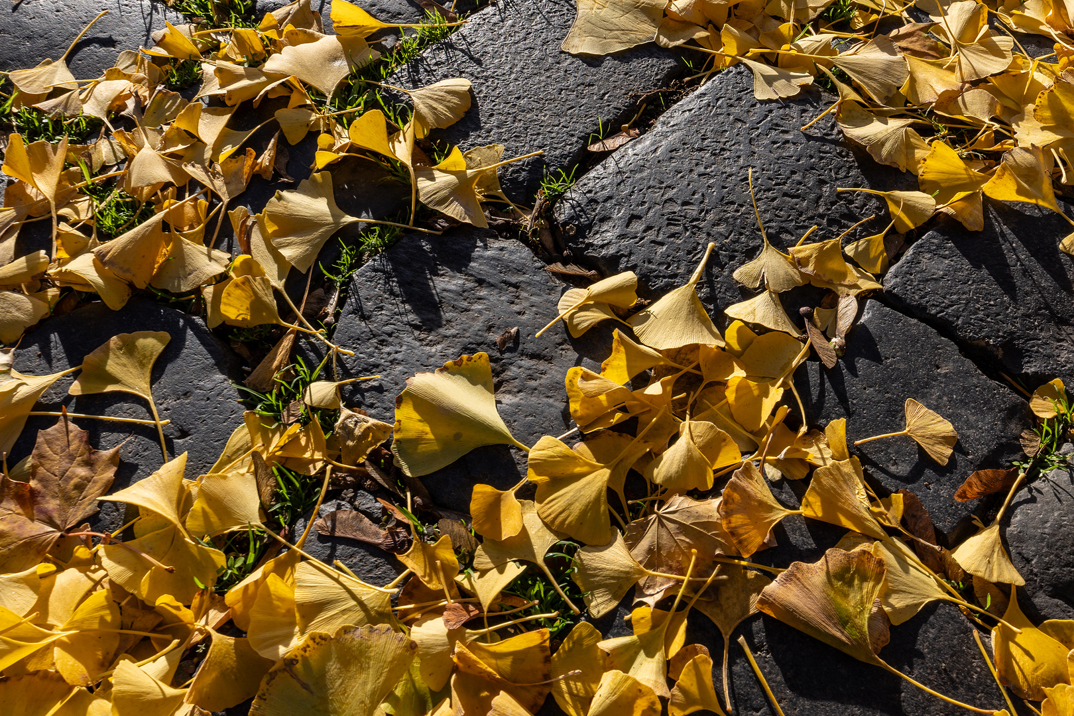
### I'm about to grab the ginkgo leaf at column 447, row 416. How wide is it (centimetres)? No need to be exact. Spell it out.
Seven centimetres.

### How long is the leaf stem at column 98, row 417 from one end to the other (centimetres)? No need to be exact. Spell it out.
Eight centimetres.

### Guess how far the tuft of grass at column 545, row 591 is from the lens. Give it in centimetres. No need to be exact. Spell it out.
Thirty-nine centimetres.

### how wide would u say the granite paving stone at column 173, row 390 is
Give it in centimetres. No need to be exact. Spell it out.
Fourteen centimetres.

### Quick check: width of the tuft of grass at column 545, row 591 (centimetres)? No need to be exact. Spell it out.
Five centimetres.

